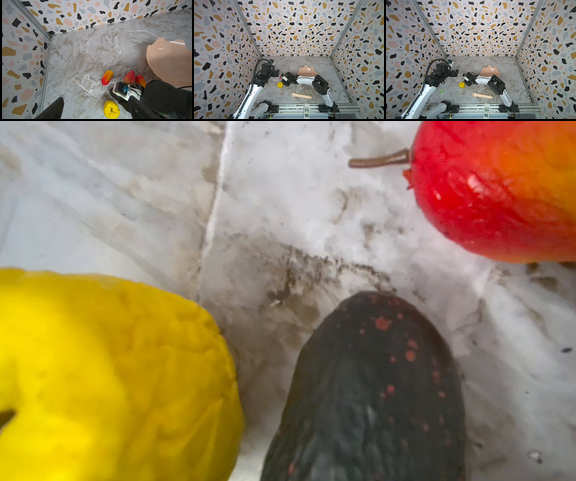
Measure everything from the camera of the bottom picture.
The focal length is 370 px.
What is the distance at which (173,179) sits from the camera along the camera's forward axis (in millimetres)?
146

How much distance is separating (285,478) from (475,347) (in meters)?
0.071

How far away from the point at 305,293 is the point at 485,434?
0.070 m

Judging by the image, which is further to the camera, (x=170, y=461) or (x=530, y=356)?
(x=530, y=356)

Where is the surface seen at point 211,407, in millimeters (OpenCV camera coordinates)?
(-16, 23, 90)

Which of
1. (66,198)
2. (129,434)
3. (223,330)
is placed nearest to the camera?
(129,434)

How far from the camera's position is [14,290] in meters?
0.075

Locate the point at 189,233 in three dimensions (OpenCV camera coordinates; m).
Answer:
(-0.033, -0.022, 0.141)

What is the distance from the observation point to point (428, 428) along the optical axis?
6.9 centimetres

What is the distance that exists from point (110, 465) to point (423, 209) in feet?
0.293

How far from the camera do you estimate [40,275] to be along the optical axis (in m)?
0.081

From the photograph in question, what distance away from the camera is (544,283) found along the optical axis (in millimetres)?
103

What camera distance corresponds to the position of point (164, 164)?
0.486ft

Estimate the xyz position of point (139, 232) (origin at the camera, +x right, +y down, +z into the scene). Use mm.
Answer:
(-52, -23, 146)

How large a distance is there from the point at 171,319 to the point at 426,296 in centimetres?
7.4

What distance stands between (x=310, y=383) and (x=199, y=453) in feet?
0.094

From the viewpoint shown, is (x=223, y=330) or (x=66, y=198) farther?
(x=66, y=198)

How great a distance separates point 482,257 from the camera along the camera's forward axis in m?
0.110

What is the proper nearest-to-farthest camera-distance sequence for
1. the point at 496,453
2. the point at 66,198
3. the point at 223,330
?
the point at 496,453 → the point at 223,330 → the point at 66,198

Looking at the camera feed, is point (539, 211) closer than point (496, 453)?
Yes

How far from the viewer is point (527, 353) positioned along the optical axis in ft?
0.333

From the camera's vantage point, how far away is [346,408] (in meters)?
0.070

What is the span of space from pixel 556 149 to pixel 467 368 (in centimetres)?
6.0
